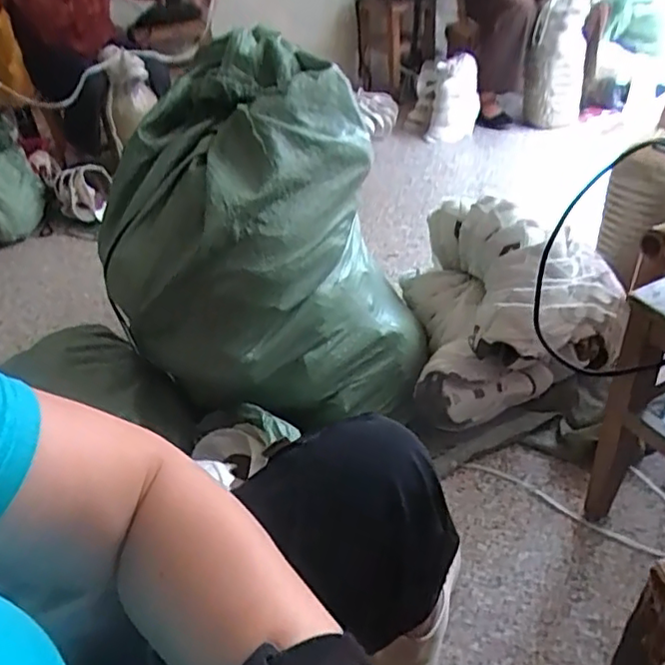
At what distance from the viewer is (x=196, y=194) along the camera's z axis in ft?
2.876

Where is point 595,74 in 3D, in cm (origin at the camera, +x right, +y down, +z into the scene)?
(101.1, -99.2, 237.3)

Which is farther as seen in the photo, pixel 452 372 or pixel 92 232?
pixel 92 232

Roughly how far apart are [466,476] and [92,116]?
1.874 m

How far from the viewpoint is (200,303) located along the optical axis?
0.907m

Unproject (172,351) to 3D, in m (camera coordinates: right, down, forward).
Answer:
(-0.245, 0.030, 0.945)

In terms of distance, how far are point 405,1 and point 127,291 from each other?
217.9 cm

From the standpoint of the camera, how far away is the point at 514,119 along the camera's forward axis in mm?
2620

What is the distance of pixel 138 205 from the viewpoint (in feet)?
3.074

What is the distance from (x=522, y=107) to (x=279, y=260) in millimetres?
2132

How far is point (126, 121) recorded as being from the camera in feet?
6.990

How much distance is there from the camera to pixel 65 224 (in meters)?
2.021

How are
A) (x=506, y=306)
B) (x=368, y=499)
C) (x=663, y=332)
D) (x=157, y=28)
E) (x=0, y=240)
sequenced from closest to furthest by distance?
(x=368, y=499)
(x=663, y=332)
(x=506, y=306)
(x=0, y=240)
(x=157, y=28)

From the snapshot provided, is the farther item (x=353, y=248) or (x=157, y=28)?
(x=157, y=28)

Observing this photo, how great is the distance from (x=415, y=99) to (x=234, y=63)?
1780mm

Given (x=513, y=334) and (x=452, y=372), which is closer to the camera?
(x=513, y=334)

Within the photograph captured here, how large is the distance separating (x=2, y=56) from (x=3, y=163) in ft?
2.840

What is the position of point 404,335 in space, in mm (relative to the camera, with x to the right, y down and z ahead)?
(125, 6, 1067)

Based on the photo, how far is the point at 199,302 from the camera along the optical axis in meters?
0.906

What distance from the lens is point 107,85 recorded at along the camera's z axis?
209.3cm

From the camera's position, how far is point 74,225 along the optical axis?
2.004 metres

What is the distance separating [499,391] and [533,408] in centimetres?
12.7

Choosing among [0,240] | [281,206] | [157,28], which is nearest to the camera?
[281,206]
